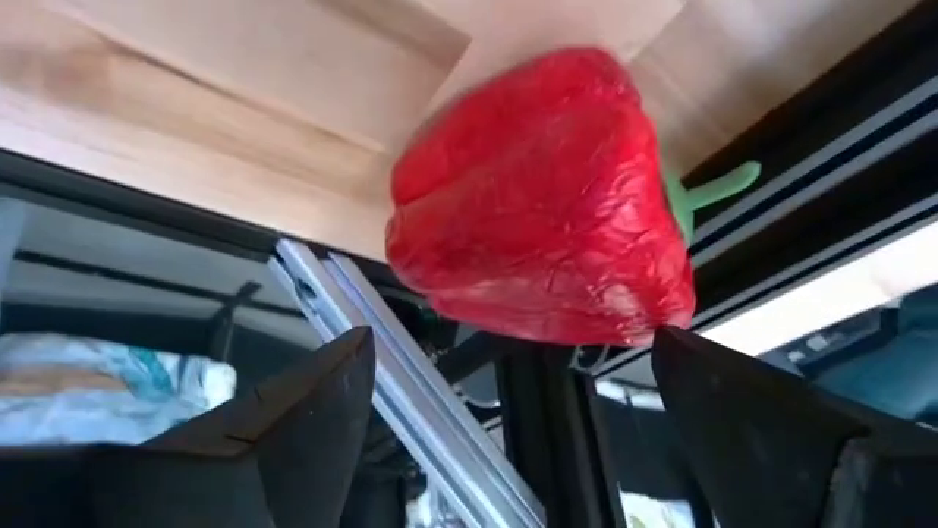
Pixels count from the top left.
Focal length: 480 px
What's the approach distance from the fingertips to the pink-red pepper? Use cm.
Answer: approx. 0.8 cm
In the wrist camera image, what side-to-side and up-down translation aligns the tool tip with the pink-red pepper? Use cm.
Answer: right: 0.2 cm, up: 3.3 cm
